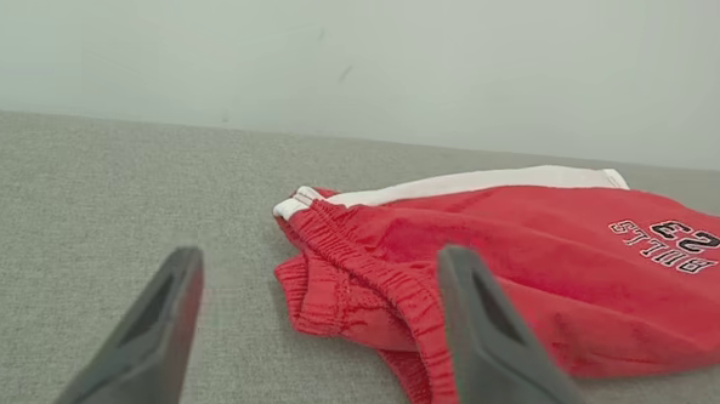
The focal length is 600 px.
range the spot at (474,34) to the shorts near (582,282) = 40 centimeters
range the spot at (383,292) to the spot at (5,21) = 46 centimeters
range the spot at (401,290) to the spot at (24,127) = 28 centimeters
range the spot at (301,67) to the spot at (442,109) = 17 centimeters
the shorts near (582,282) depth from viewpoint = 28 centimeters
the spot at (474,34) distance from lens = 63 centimeters
